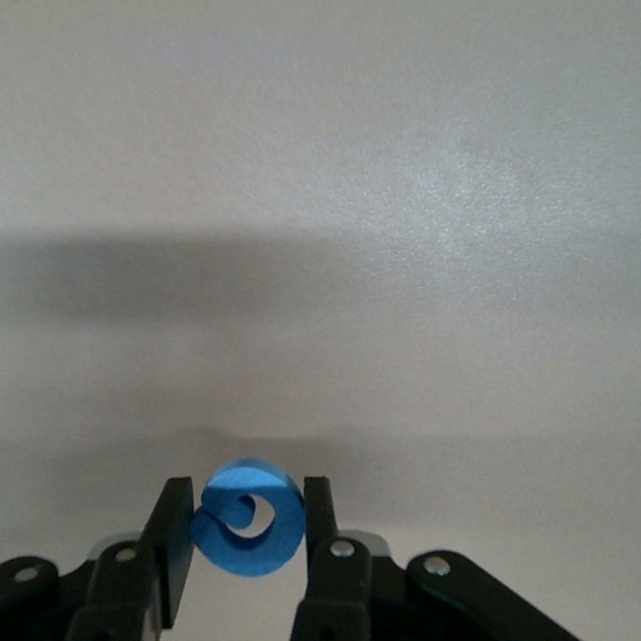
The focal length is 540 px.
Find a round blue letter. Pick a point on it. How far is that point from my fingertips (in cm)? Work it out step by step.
Where the fingertips would meet: pixel (247, 504), depth ≈ 16.4 cm
Round blue letter: pixel (244, 518), depth ≈ 15.4 cm
Ahead = object depth - fingertip depth = 15.4 - 16.4 = -1.0 cm
Right of the fingertips ≈ 0.0 cm
Down from the fingertips ≈ 0.0 cm
Total distance = sqrt(ahead^2 + right^2 + down^2) = sqrt((-1.0)^2 + 0.0^2 + 0.0^2) = 1.0 cm
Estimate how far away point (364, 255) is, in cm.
17.9
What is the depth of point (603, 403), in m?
0.184
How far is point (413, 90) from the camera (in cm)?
17.2
